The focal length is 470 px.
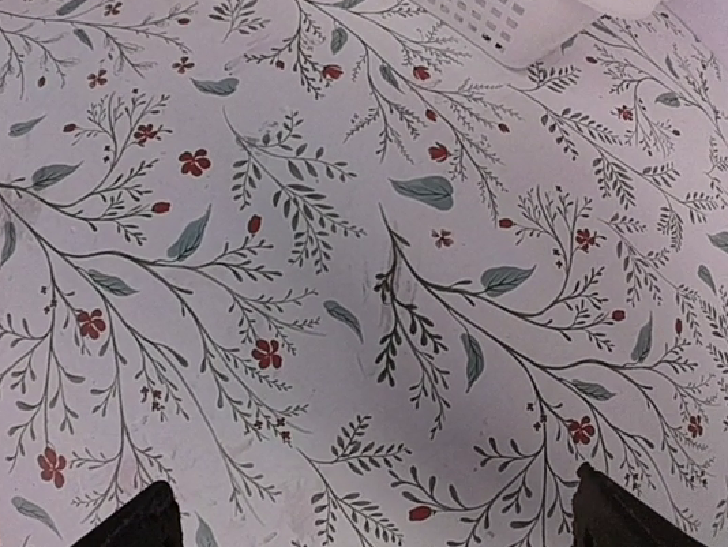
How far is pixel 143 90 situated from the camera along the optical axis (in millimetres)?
231

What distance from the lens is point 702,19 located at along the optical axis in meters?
0.313

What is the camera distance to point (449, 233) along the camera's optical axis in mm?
232

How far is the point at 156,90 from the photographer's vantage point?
23.2 centimetres

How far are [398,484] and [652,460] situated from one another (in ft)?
0.489

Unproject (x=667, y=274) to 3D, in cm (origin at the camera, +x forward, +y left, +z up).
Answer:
(24.6, -18.8, -0.1)

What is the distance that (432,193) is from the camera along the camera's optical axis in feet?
0.777

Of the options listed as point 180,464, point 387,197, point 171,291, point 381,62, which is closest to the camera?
point 180,464

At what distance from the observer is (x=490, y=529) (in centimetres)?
19.5

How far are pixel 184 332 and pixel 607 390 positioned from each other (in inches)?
8.54

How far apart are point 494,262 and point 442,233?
0.031m

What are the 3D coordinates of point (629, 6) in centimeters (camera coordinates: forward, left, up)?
(16.1, -11.8, 12.0)

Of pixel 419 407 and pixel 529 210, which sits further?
pixel 529 210

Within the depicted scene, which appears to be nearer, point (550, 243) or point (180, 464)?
point (180, 464)

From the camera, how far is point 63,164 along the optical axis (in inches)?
8.39

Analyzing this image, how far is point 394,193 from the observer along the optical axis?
233mm

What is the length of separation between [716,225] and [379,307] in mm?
254

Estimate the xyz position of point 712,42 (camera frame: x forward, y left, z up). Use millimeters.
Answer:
(320, -334, 221)

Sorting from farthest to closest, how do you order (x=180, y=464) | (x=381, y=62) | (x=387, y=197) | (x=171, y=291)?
(x=381, y=62), (x=387, y=197), (x=171, y=291), (x=180, y=464)

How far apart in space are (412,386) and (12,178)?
9.62 inches

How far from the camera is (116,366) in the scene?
192mm

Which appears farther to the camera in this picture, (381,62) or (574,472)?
(381,62)

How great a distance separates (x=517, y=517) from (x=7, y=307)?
0.909 ft
